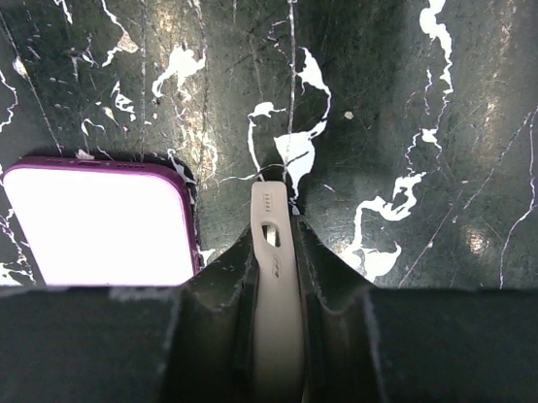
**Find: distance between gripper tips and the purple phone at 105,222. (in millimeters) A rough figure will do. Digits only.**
68

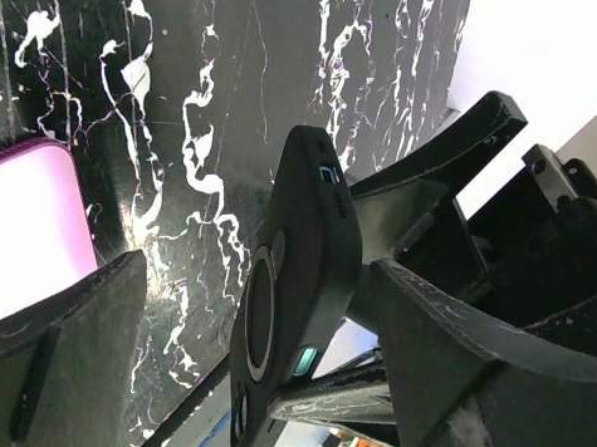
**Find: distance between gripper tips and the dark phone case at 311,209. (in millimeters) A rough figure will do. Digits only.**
23

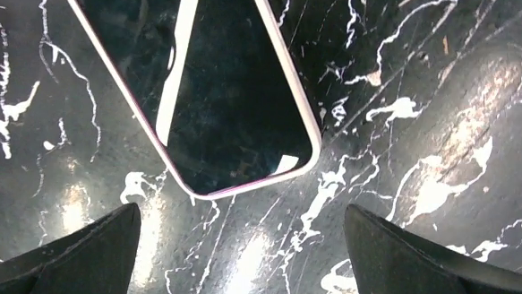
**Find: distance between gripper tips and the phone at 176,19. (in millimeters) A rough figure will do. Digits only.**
82

